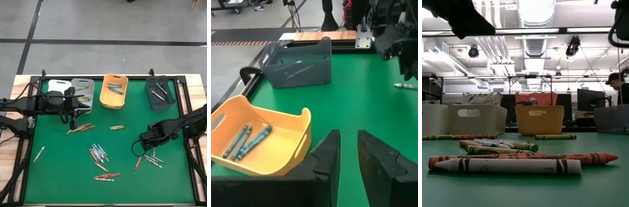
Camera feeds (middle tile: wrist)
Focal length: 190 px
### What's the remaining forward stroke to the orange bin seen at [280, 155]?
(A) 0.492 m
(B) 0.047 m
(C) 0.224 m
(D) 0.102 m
(C) 0.224 m

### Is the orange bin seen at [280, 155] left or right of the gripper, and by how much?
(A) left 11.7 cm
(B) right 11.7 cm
(A) left 11.7 cm

